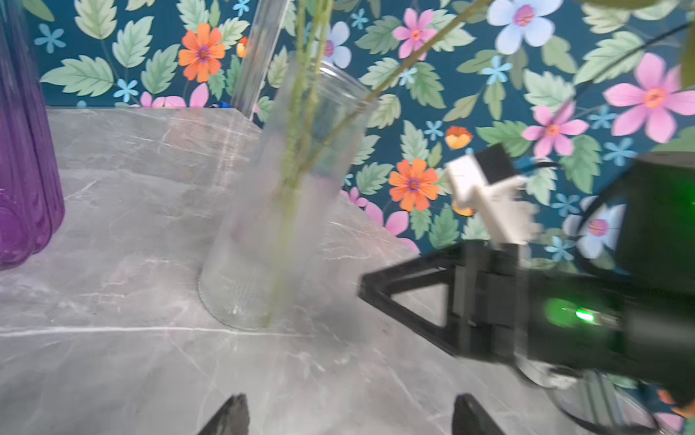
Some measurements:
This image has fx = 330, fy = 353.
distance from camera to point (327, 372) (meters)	0.287
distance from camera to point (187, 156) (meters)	0.439
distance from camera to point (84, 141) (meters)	0.368
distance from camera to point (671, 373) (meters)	0.170
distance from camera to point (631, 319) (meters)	0.177
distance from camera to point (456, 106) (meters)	0.518
